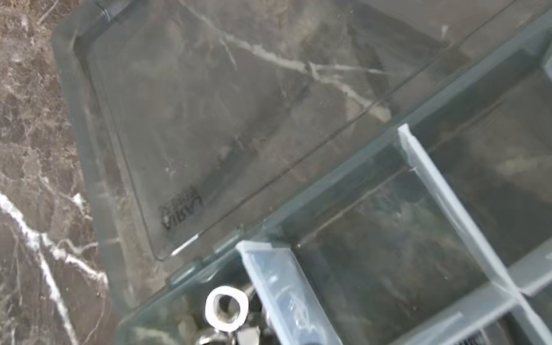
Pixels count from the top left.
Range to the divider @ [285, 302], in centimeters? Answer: ~15.2 cm
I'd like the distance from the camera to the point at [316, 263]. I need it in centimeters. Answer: ~19.3 cm
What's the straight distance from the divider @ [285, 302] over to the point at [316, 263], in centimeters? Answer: ~4.4 cm
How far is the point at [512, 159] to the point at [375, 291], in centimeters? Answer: ~8.5 cm
